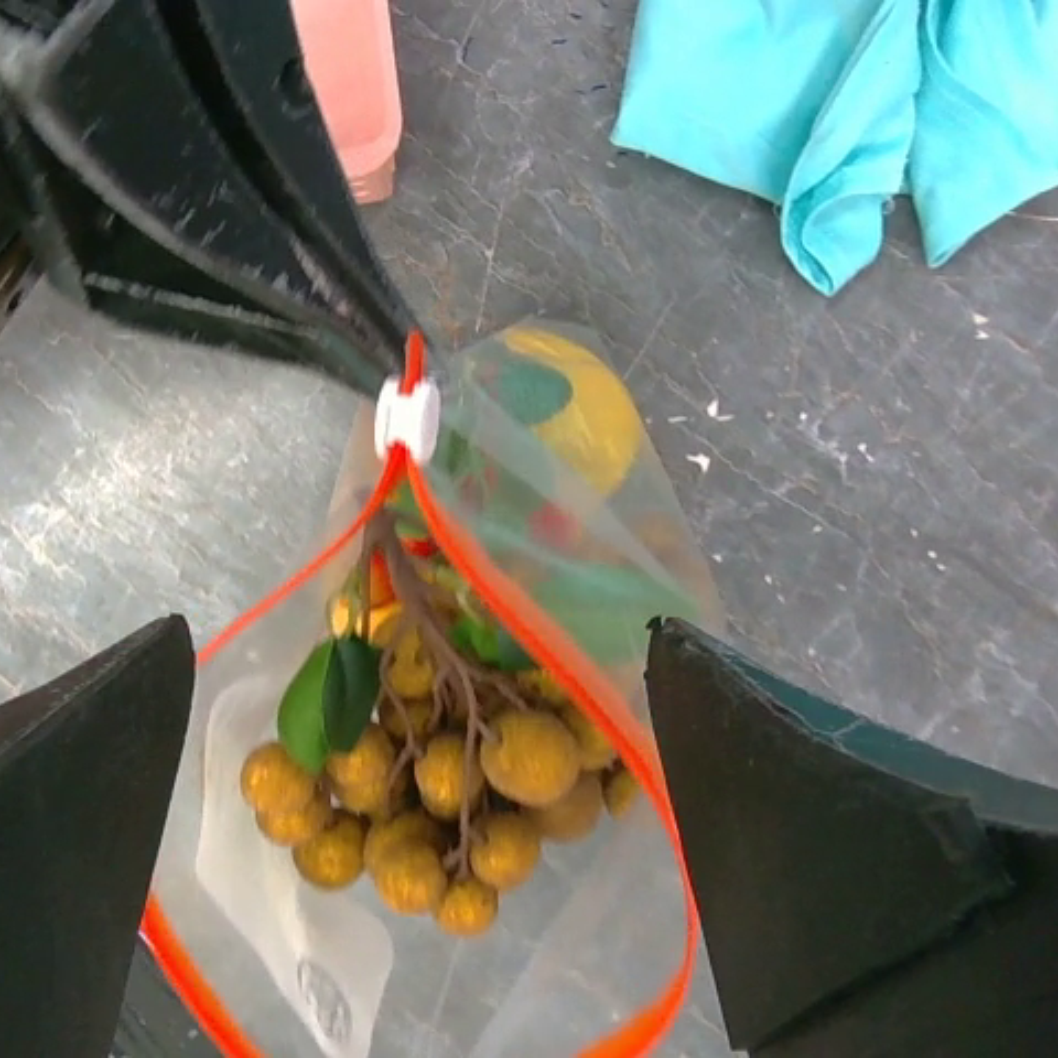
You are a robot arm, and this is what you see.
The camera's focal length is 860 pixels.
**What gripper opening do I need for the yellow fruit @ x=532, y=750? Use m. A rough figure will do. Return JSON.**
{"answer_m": 0.03}

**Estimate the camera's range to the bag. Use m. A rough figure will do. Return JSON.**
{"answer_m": 0.26}

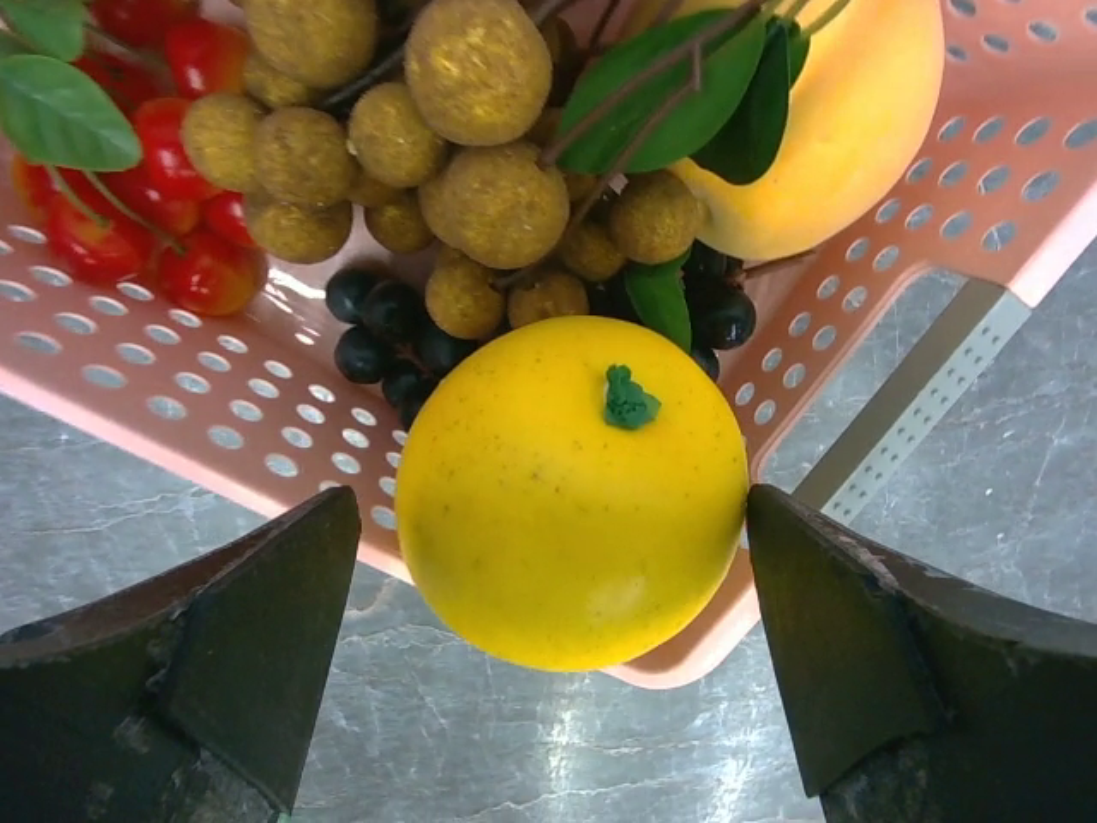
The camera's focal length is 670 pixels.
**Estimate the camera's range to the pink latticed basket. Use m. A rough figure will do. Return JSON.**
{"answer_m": 0.18}

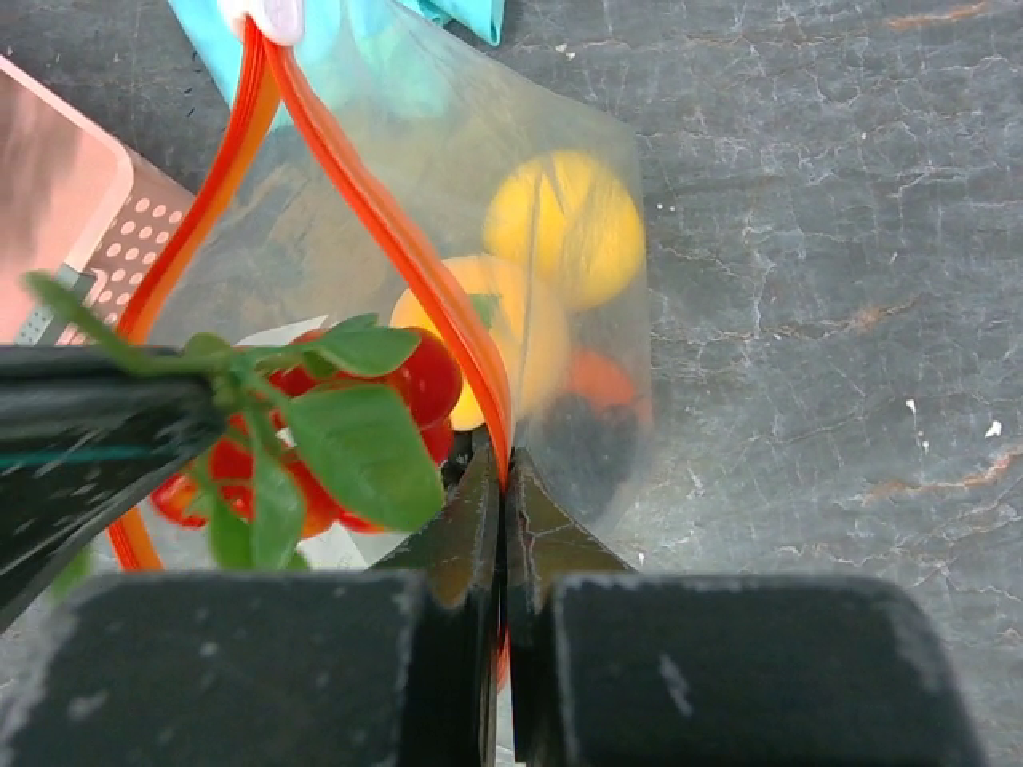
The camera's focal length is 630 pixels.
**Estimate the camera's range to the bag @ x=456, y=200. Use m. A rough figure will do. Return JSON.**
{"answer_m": 0.37}

